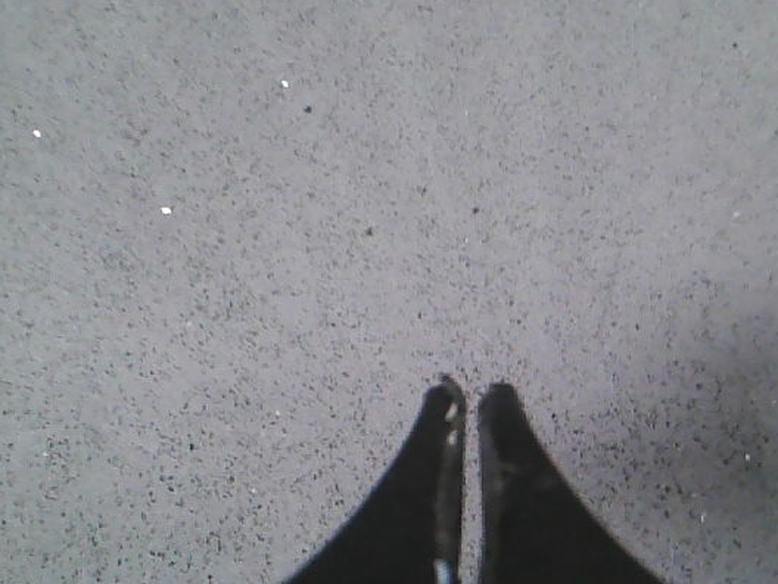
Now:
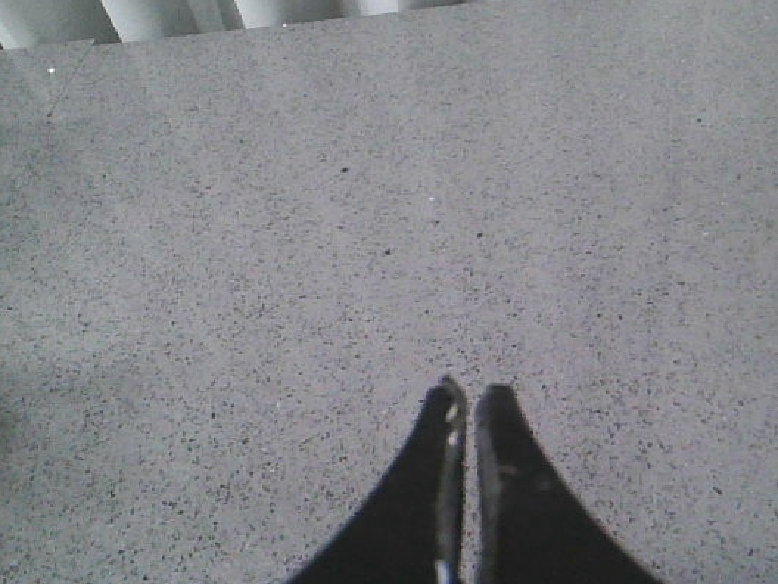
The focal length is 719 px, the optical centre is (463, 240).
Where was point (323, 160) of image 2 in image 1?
[279, 92]
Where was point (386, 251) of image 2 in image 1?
[367, 230]
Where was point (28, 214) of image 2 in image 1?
out of view
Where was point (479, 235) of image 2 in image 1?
[475, 210]
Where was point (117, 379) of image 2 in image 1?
[76, 399]
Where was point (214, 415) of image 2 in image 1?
[192, 446]
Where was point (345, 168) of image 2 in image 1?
[308, 107]
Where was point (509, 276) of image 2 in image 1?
[511, 269]
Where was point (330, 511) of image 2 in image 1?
hidden
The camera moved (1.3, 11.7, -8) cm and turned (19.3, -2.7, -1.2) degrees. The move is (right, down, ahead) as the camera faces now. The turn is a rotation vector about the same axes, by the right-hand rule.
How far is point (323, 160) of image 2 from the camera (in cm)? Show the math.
In image 1: (279, 92)
Lens distortion: small
Corrected for the turn = (279, 92) rotated by (-19.3, 2.7, 1.2) degrees = (318, 334)
Parallax in y = 334 - 160 = 174 px
Pixels from centre = 334 - 240 = 94 px
Depth = (focal length * move down - pixels from centre * move ahead) / parallax = (719 * 11.7 - 94 * (-8)) / 174 = (8412.3 - (-752)) / 174 = 9164.3 / 174 = 52.7 cm
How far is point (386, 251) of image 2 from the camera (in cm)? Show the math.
In image 1: (367, 230)
Lens distortion: small
Corrected for the turn = (367, 230) rotated by (-19.3, 2.7, 1.2) degrees = (395, 478)
Parallax in y = 478 - 251 = 227 px
Pixels from centre = 478 - 240 = 238 px
Depth = (focal length * move down - pixels from centre * move ahead) / parallax = (719 * 11.7 - 238 * (-8)) / 227 = (8412.3 - (-1904)) / 227 = 10316.3 / 227 = 45.4 cm
